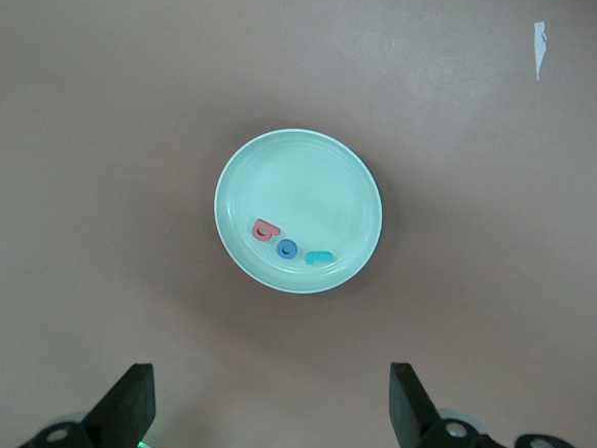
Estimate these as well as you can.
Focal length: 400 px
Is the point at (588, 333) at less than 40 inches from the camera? Yes.
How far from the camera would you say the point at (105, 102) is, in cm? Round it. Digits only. 49
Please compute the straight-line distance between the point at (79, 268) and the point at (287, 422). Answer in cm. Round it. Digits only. 38
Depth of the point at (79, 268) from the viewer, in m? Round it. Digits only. 0.58
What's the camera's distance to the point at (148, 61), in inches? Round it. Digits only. 18
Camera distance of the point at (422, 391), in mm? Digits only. 127
